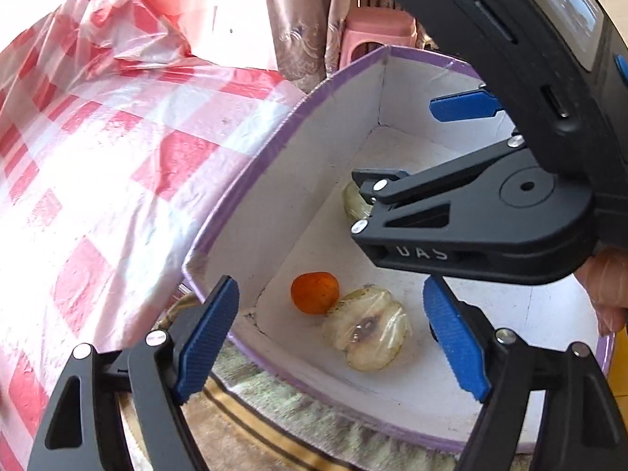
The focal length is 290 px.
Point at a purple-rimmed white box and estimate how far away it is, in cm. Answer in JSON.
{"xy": [258, 174], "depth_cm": 18.0}
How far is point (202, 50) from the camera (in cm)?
32.7
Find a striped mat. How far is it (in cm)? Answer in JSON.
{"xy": [286, 435], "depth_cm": 10.0}
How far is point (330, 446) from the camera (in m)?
0.10
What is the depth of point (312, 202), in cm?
27.6
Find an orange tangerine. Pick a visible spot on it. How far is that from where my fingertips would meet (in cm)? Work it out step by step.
Where the fingertips would meet: at (331, 280), depth ≈ 13.1 cm
Orange tangerine: at (314, 291), depth ≈ 21.4 cm
Ahead = object depth − fingertip depth = 21.4 − 13.1 = 8.3 cm
Right of the fingertips ≈ -1.3 cm
Down from the fingertips ≈ 3.1 cm
Straight-line distance = √(ahead² + right² + down²) = √(8.3² + (-1.3)² + 3.1²) = 9.0 cm
